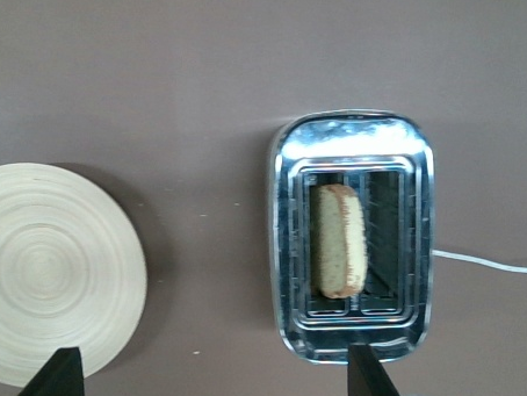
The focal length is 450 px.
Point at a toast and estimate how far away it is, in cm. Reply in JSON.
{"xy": [339, 242], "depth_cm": 40.0}
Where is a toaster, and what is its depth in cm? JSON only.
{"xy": [410, 258], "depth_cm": 43.7}
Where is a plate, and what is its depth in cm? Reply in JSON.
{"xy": [33, 273], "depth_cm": 61.3}
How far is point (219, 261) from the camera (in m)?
0.622
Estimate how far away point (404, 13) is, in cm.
58.5
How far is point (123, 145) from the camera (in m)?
0.608
